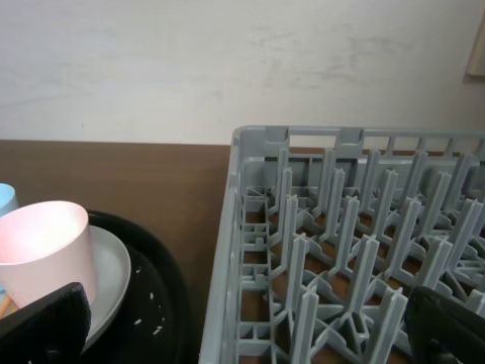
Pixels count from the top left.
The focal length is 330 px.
Q1. Is the pink cup inside a full-height crop that spans from the image's right edge to the gripper?
A. no
B. yes
A1. A.

Q2. If the robot turned its wrist camera as little as possible so that the pink cup just slipped out of view, would it turn right or left?
A. right
B. left
A2. A.

